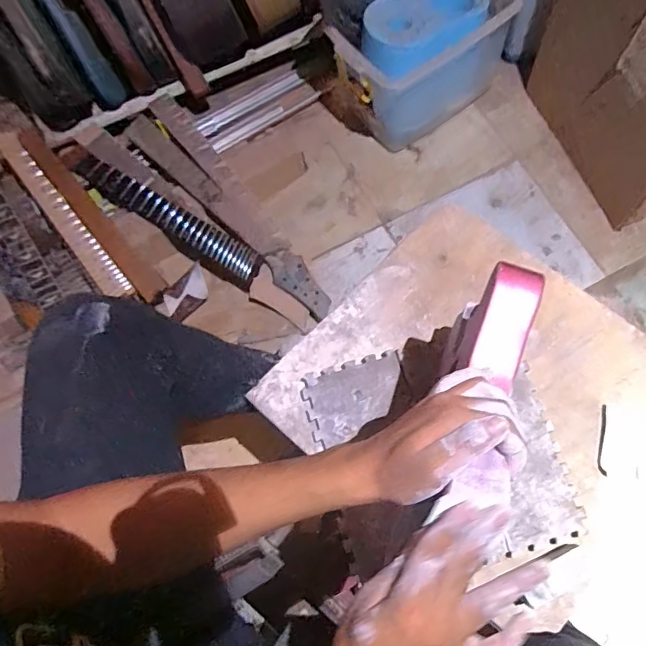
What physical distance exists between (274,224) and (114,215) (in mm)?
382

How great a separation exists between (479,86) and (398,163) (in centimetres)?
27.4

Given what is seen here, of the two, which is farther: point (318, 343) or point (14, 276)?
point (14, 276)

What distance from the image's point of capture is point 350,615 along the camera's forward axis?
0.304 meters

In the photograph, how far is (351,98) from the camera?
4.232ft

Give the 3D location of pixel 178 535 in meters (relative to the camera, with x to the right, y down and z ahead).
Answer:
(-0.103, 0.155, 0.345)

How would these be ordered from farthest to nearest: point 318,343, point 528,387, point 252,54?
point 252,54 > point 318,343 > point 528,387

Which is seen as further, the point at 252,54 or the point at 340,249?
the point at 252,54

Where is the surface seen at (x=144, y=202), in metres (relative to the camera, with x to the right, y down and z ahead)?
(-0.388, -0.256, 1.212)

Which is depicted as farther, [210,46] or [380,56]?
[210,46]

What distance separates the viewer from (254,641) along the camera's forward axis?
1.514ft

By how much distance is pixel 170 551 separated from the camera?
1.125 feet

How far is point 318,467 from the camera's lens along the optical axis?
1.160 ft

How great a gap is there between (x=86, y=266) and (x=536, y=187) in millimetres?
1069

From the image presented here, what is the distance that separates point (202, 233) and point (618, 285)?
0.976 metres

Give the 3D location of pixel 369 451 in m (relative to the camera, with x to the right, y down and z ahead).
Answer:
(0.036, 0.098, 0.348)

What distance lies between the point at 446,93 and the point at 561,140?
1.013 feet

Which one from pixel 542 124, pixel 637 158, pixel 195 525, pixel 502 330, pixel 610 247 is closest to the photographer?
pixel 195 525

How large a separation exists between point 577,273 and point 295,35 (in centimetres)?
93.6

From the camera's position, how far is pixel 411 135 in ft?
4.324

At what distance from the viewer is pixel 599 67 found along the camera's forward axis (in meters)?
1.052

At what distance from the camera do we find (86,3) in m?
1.252

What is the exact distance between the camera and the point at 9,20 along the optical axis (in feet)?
4.355
